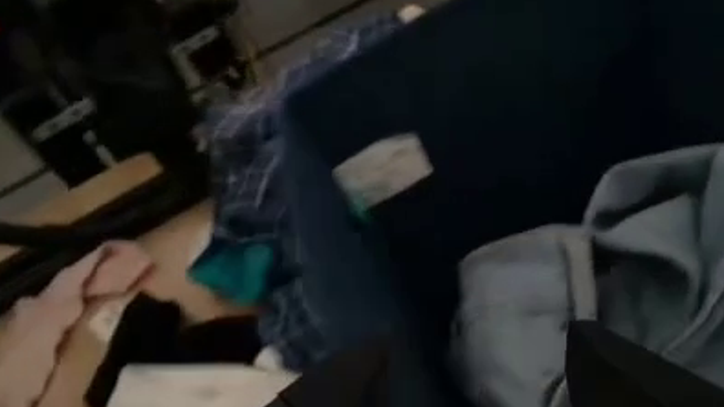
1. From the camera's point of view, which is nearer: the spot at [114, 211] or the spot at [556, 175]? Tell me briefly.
Going with the spot at [556, 175].
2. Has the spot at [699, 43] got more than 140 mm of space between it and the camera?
Yes
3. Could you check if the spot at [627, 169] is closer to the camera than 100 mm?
No
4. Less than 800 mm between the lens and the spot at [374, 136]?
Yes
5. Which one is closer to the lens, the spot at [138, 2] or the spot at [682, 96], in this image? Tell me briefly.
the spot at [682, 96]
